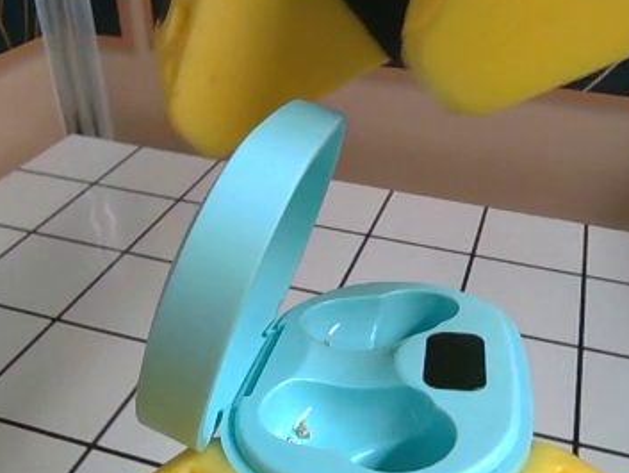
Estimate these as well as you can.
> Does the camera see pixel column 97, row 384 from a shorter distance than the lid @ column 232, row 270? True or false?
False
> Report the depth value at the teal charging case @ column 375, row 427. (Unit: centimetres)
Roughly 9.1 cm from the viewpoint.
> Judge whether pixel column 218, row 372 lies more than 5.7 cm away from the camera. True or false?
True
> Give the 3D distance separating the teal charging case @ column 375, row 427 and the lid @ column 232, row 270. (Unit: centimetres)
roughly 2.9 cm
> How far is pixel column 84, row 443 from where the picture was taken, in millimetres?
Close to 464 mm.
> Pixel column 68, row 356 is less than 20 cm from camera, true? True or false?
False
